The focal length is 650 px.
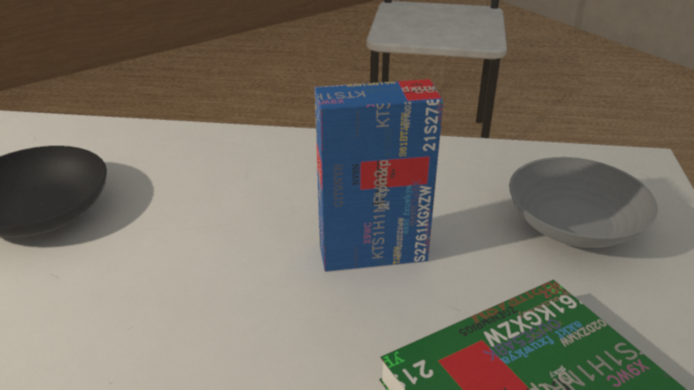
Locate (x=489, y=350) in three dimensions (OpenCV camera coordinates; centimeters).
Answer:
(9.8, 10.8, 44.8)

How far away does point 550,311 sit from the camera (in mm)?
479

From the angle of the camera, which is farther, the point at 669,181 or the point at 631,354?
the point at 669,181

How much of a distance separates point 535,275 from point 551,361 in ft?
0.389

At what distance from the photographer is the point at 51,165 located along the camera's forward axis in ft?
2.151

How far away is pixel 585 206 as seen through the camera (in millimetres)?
621

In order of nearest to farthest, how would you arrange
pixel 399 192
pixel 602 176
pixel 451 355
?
pixel 451 355, pixel 399 192, pixel 602 176

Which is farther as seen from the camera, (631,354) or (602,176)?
(602,176)

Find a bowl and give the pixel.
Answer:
(582,201)

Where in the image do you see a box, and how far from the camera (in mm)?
[376,172], 500 mm

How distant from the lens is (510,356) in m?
0.444

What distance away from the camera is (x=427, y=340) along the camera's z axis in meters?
0.456

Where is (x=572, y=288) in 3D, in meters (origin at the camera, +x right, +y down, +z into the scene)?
(0.185, 0.077, 0.535)

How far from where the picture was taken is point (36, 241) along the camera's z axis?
0.584m

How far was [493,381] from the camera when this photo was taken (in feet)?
1.399

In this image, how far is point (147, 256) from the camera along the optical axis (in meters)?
0.567

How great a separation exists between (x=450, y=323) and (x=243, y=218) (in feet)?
0.730

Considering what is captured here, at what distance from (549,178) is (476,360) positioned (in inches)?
10.16

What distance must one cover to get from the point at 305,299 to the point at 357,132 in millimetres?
144
